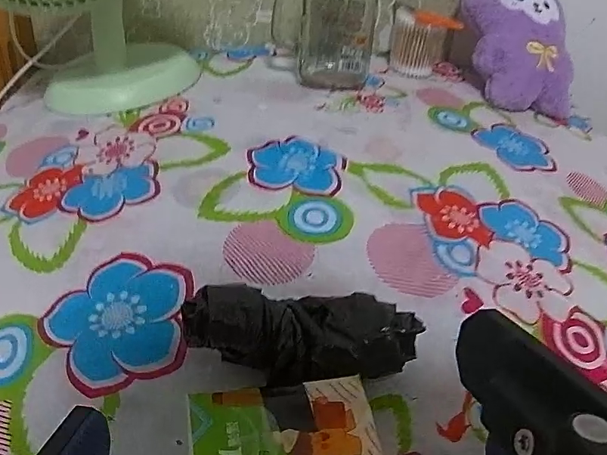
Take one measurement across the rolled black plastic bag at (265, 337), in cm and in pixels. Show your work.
Real size ≈ 10.0 cm
Opposite edges: (183, 331), (416, 348)
Apparent size = √((416 − 183)² + (348 − 331)²) = 234 px
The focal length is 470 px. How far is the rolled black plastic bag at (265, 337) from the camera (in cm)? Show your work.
Distance from the camera = focal length × real size ÷ apparent size = 470 × 10.0 ÷ 234 = 20.1 cm
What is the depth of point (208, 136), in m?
0.364
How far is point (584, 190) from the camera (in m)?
0.351
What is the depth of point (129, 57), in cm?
44.5
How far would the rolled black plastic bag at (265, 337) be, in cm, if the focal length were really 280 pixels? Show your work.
Distance from the camera = focal length × real size ÷ apparent size = 280 × 10.0 ÷ 234 = 12.0 cm
